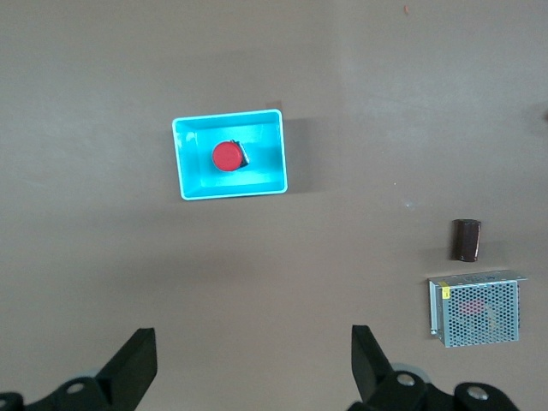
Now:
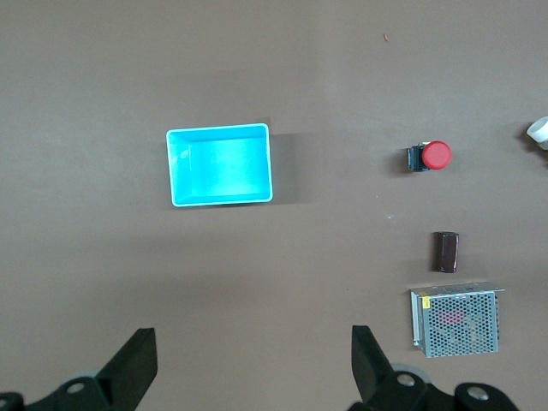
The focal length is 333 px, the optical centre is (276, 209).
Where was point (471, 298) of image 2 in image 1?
[492, 287]
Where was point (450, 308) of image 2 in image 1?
[471, 298]
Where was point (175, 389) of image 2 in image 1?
[190, 380]
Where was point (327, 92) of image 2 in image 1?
[343, 73]
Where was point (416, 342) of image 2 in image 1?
[434, 331]
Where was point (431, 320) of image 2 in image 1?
[450, 310]
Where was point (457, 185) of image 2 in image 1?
[480, 170]
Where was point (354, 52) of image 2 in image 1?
[371, 28]
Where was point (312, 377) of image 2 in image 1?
[328, 367]
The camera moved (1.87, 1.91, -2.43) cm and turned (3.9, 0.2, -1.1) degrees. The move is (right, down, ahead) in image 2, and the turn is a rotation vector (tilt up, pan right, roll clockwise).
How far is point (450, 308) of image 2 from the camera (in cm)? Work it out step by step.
Same point in image 1: (471, 298)
Lens distortion: small
Without the rotation = (471, 298) rotated by (-3.9, -0.2, 1.1) degrees = (472, 326)
Shift in x = 472 − 450 = 22 px
Pixels from centre = 472 − 276 = 196 px
Depth = (focal length × move right − pixels from centre × move ahead) ÷ shift = (333 × 1.87 − 196 × (-2.43)) ÷ 22 = (622.71 − (-476.28)) ÷ 22 = 1098.99 ÷ 22 = 50.0 cm
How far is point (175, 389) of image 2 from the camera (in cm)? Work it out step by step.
Same point in image 1: (190, 380)
Lens distortion: small
Without the rotation = (190, 380) rotated by (-3.9, -0.2, 1.1) degrees = (182, 408)
Shift in y = 408 − 389 = 19 px
Pixels from centre = 408 − 209 = 199 px
Depth = (focal length × move down − pixels from centre × move ahead) ÷ shift = (333 × 1.91 − 199 × (-2.43)) ÷ 19 = (636.03 − (-483.57)) ÷ 19 = 1119.6 ÷ 19 = 58.9 cm
